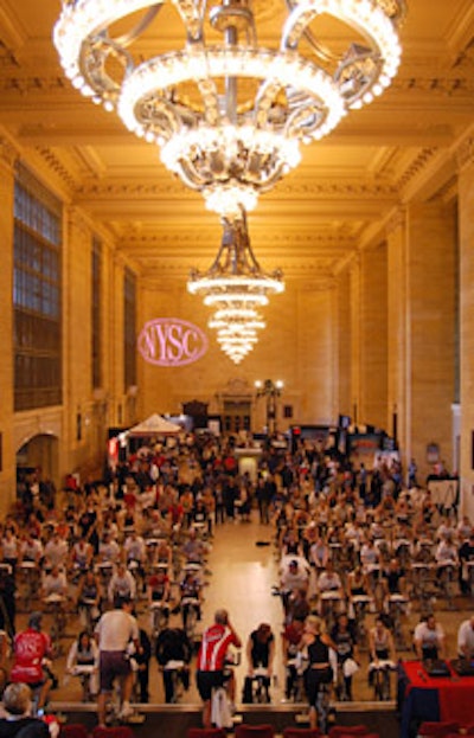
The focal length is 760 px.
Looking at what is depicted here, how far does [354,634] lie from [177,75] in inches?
279

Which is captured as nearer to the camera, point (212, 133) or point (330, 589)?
point (212, 133)

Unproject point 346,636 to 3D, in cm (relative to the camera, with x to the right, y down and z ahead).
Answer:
(115, 282, 796)

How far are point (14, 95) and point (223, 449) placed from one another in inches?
713

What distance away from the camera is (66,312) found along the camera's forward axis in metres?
22.5

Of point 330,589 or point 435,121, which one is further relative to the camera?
point 435,121

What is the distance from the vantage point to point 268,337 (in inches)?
1719

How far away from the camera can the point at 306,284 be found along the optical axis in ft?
140

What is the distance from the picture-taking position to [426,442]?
21859mm

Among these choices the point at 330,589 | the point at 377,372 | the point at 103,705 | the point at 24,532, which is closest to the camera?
the point at 103,705

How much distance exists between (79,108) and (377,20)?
36.6 ft

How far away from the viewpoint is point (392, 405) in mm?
24047

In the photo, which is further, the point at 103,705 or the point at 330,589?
the point at 330,589

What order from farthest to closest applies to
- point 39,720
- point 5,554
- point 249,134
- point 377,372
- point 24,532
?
1. point 377,372
2. point 24,532
3. point 5,554
4. point 249,134
5. point 39,720

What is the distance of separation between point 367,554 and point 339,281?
2839cm

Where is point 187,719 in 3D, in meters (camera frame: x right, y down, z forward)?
(-0.49, 3.47, 7.48)

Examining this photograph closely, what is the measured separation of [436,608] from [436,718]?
15.6 ft

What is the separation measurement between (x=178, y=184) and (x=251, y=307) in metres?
6.19

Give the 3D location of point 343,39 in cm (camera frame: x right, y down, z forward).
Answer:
(182, -565, 1297)

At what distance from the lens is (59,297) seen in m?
22.0

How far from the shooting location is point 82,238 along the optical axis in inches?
981

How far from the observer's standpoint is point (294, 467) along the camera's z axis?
22.6m

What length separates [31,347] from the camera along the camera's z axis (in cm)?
1894
